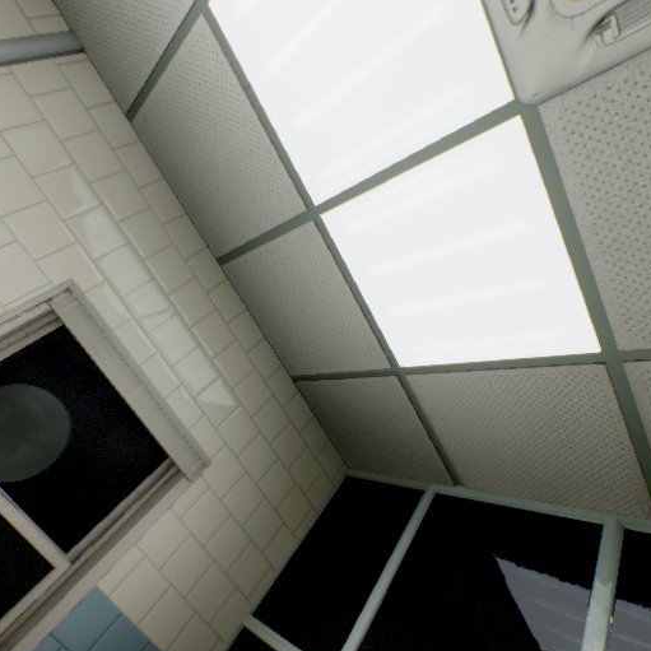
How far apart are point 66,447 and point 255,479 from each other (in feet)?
3.87

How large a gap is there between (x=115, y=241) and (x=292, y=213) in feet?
3.52

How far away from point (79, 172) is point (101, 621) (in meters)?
2.41

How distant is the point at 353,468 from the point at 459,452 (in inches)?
42.2

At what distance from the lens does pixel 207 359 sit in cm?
262

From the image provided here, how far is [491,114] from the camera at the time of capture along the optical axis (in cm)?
143

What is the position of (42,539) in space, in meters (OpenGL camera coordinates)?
(-1.44, -1.09, -1.96)

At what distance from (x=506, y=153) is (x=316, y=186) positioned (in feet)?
2.75

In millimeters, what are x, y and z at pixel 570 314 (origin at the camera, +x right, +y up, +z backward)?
(942, 41, -1645)

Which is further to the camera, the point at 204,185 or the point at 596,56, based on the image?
the point at 204,185

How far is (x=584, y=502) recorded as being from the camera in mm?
2133

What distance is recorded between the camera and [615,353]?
1647mm

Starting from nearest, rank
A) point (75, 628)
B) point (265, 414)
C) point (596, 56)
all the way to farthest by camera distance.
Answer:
point (596, 56) < point (75, 628) < point (265, 414)

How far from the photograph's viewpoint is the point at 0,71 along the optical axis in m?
2.05

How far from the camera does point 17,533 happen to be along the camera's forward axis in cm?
191

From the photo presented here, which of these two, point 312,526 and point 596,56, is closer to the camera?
point 596,56

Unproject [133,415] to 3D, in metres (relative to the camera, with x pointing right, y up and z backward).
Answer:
(-1.18, -0.56, -2.41)

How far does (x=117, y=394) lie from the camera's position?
2372 millimetres

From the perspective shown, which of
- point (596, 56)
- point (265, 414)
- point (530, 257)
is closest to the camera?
point (596, 56)

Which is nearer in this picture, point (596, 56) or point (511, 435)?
point (596, 56)

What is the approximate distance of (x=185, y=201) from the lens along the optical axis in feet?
8.49

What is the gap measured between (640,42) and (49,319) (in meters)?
2.59

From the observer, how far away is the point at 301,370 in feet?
9.55
